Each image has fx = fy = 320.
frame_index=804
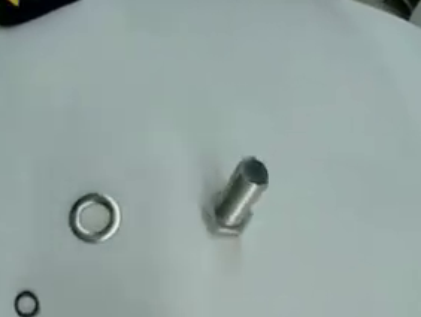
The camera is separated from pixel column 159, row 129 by 25 centimeters.
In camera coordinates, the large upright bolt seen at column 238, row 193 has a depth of 18 centimeters.
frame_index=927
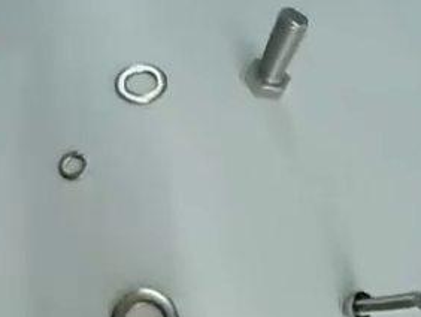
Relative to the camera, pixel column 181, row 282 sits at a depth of 16 centimeters.
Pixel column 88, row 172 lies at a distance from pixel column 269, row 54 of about 14 centimeters.
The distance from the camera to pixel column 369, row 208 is 20 centimeters.
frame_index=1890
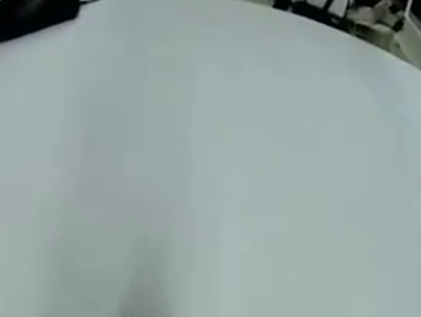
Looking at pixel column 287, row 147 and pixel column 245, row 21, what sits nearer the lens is pixel column 287, row 147.
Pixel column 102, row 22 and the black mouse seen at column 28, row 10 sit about 8 centimeters from each other.
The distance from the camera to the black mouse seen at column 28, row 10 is 26 centimeters.
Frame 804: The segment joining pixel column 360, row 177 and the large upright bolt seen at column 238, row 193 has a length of 16 centimeters.
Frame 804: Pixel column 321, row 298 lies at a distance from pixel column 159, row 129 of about 18 centimeters.
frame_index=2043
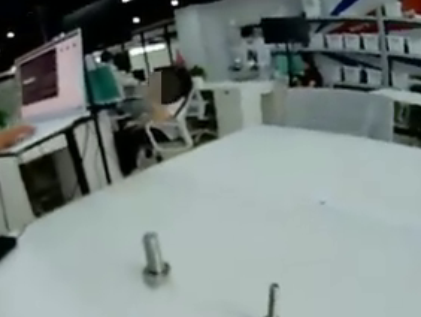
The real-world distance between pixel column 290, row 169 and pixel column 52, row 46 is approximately 73 centimeters.
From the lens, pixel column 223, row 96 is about 351 centimeters away.
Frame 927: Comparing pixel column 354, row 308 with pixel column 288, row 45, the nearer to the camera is pixel column 354, row 308.
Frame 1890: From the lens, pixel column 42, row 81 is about 24 centimeters away.
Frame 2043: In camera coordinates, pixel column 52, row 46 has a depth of 82 centimeters.
